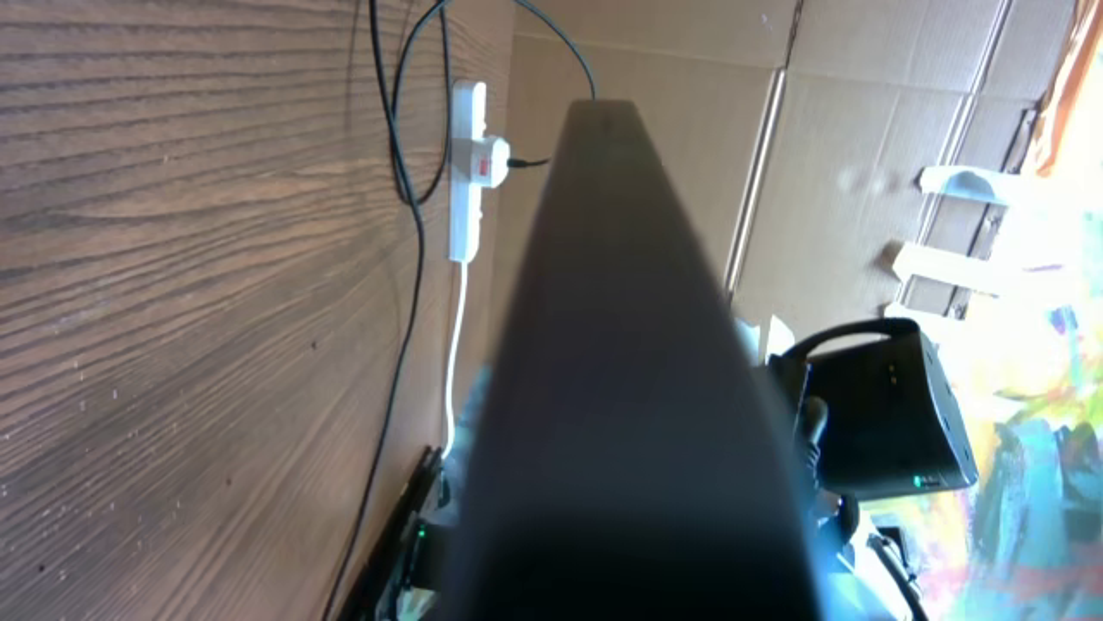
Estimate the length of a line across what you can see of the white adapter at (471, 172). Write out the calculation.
True size: about 5.9 cm
Edge pixels: (452, 172), (505, 172)
Apparent size = 505 - 452 = 53 px
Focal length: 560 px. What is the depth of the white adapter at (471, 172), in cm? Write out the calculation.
Distance from the camera = focal length * true size / apparent size = 560 * 5.9 / 53 = 62.3 cm
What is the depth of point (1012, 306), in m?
0.995
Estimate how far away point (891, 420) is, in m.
0.201
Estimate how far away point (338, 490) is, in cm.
42.5
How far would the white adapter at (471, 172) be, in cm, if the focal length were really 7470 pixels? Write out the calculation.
Distance from the camera = focal length * true size / apparent size = 7470 * 5.9 / 53 = 831.6 cm
